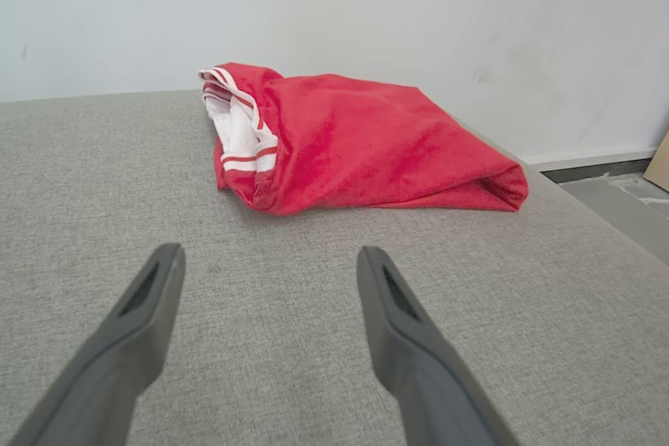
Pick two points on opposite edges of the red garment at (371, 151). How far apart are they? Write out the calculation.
Real size ≈ 20.4 cm
Opposite edges: (218, 134), (522, 169)
Size in pixels = √((522 - 218)² + (169 - 134)²) = 306 px
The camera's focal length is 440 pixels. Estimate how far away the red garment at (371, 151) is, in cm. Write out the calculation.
Depth = focal length · real size / size in pixels = 440 · 20.4 / 306 = 29.3 cm
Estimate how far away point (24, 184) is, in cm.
27.8
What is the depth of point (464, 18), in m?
0.713
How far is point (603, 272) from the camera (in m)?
0.261
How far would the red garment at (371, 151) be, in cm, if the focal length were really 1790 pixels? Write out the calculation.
Depth = focal length · real size / size in pixels = 1790 · 20.4 / 306 = 119.3 cm
